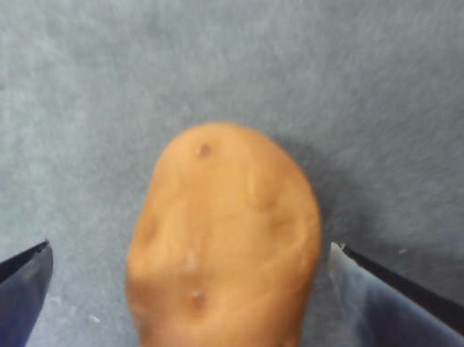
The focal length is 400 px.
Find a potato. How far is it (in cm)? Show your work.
Position in the image: (222, 248)
Endpoints: (131, 241), (311, 285)
Size in the image = sqrt((311 - 131)**2 + (285 - 241)**2) = 185 px
True size ~ 5.8 cm
Distance from the camera = focal length * true size / size in the image = 400 * 5.8 / 185 = 12.5 cm
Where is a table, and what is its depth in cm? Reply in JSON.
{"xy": [175, 49], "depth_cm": 19.6}
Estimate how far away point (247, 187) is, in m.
0.123
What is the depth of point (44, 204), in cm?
18.7
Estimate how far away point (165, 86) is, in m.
0.192
